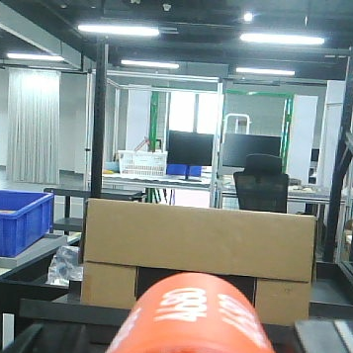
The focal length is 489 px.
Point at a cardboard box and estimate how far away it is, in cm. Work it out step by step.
Position in the image: (200, 242)
Edges: (84, 254), (312, 271)
Size in the image = sqrt((312 - 84)**2 + (271 - 254)**2) = 229 px
Actual size ~ 44.8 cm
Depth = focal length * actual size / size in the image = 489 * 44.8 / 229 = 95.7 cm
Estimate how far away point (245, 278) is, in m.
0.964
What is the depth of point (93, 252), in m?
0.970
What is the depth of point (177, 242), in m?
0.958
